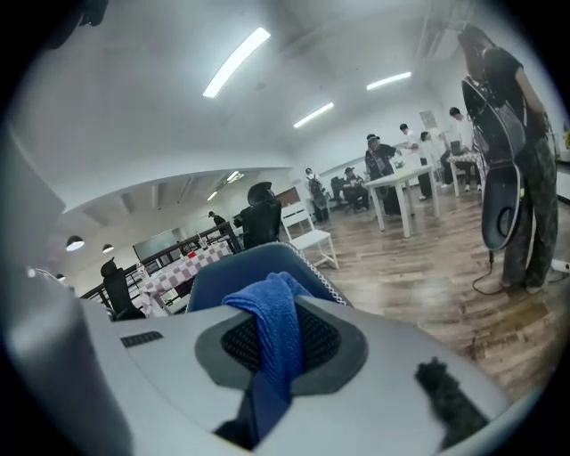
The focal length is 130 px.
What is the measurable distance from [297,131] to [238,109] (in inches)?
99.64

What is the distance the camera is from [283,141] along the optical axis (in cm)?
480.8

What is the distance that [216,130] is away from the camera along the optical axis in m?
2.723

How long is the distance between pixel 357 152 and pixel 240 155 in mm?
3719

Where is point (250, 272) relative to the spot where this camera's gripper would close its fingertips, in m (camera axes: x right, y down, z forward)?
(-0.076, 0.048, 0.190)

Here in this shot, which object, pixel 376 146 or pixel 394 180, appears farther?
pixel 376 146

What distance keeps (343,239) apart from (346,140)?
3770 mm

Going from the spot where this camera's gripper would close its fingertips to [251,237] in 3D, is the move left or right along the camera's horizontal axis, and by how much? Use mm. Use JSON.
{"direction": "left", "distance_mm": 274}

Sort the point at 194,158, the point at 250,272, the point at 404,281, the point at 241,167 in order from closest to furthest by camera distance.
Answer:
the point at 250,272, the point at 404,281, the point at 194,158, the point at 241,167

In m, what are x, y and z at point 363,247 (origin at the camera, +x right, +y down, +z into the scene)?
(1.058, 0.241, 1.676)

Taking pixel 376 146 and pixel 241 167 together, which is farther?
pixel 241 167

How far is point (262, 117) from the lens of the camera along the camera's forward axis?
10.343 ft

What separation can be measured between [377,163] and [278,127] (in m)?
3.533

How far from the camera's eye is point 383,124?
2993 millimetres

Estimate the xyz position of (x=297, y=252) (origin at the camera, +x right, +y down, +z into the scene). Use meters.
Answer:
(0.024, 0.052, 0.300)

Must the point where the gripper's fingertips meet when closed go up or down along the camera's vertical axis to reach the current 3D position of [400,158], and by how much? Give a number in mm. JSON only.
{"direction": "up", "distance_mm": 899}

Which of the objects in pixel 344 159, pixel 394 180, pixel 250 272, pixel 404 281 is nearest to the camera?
pixel 250 272

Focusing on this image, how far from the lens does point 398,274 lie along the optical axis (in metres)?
0.962

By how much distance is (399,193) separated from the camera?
1267mm

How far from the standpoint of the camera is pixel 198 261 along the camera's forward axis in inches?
47.25

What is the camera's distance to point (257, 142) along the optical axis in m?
3.810

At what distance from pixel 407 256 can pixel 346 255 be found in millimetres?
738

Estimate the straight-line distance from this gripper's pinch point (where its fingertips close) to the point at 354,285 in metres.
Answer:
1.287

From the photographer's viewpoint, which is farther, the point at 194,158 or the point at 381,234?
the point at 194,158

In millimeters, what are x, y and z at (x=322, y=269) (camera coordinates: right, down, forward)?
(451, 494, 1589)

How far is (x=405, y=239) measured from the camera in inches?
54.02

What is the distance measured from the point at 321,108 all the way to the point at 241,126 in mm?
2253
